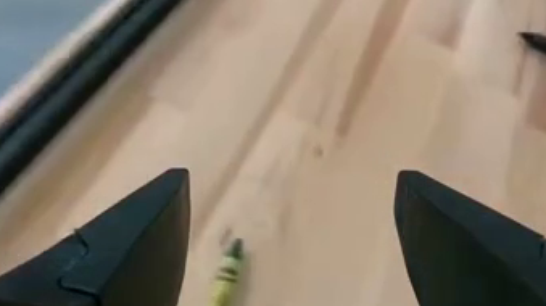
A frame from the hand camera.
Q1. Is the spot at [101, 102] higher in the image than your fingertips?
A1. Yes

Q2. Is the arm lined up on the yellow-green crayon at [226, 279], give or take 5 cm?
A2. No

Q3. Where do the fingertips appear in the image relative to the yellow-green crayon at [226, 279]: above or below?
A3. Above

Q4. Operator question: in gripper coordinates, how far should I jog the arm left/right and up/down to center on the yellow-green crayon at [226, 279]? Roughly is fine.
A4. 2 cm to the left / 10 cm down

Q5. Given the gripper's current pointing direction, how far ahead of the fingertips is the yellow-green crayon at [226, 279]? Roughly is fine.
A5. 10 cm

